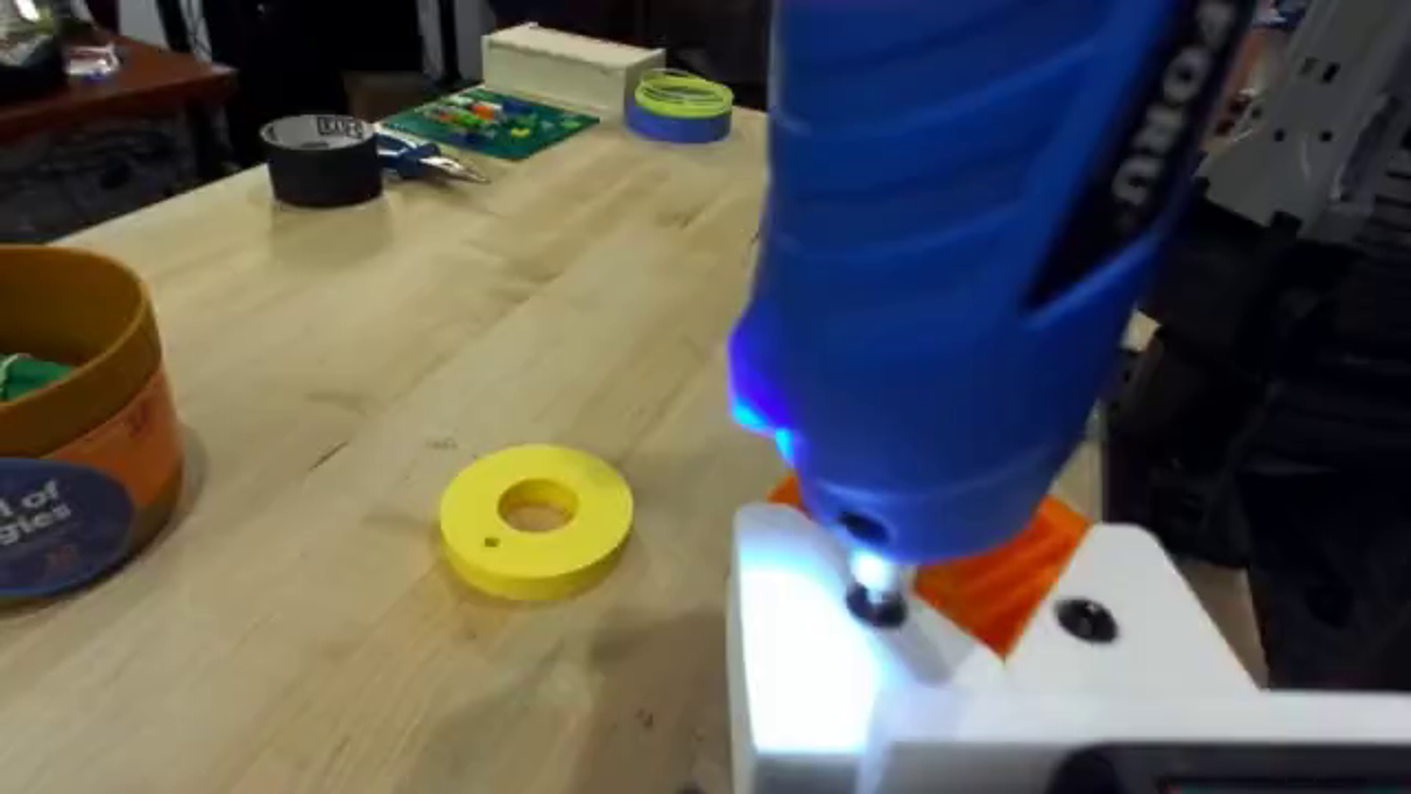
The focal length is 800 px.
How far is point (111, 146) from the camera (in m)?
2.875
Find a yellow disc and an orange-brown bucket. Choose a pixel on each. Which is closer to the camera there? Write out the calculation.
Yellow disc: at (532, 565), depth ≈ 34.5 cm
Orange-brown bucket: at (91, 437), depth ≈ 29.9 cm
Comparison: 29.9 < 34.5
Closer to the camera: orange-brown bucket
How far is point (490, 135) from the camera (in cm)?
80.0
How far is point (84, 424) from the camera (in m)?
0.295
